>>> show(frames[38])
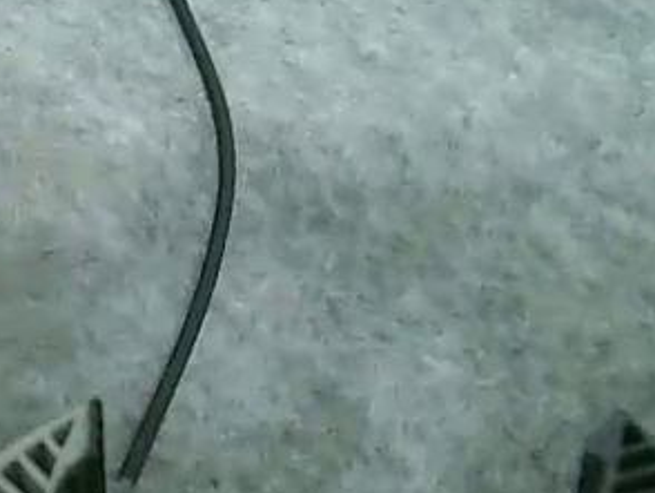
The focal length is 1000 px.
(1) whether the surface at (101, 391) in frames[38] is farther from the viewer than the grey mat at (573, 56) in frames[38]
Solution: nope
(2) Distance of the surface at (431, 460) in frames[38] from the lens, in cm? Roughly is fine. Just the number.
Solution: 21
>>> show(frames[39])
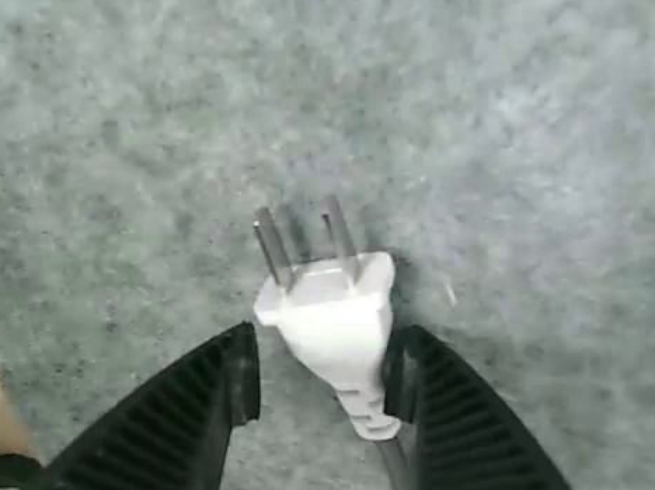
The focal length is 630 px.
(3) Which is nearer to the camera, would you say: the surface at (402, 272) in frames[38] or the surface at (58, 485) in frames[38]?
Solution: surface at (58, 485) in frames[38]
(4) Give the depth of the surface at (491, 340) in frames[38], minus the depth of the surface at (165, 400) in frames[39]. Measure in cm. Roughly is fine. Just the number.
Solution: 13
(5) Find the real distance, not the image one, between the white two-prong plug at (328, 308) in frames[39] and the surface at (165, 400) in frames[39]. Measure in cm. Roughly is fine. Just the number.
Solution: 3
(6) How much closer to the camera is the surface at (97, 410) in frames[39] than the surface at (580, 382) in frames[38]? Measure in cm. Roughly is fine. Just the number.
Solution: 10
